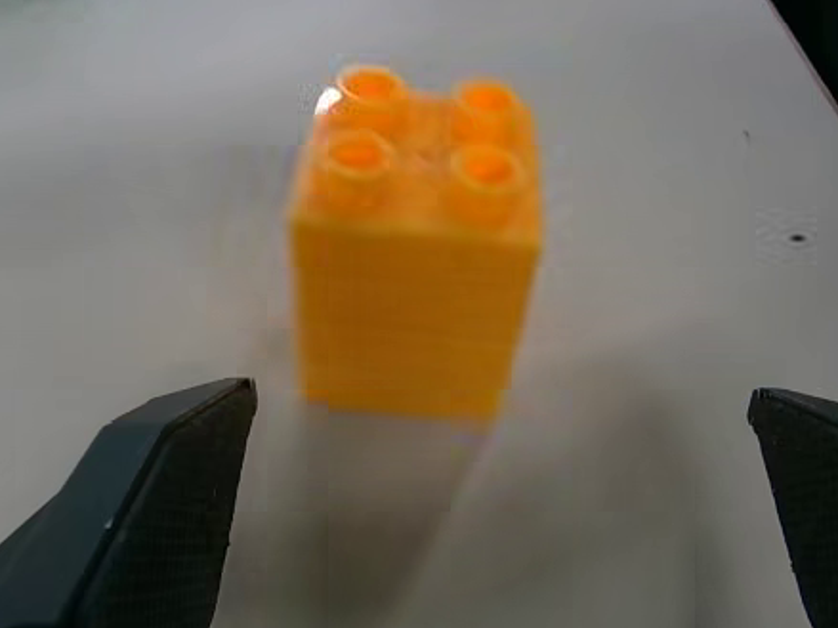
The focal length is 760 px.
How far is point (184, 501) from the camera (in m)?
0.08
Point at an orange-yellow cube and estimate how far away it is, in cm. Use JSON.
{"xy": [415, 205], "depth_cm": 10.0}
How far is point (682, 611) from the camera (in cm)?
10.6
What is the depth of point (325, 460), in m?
0.12
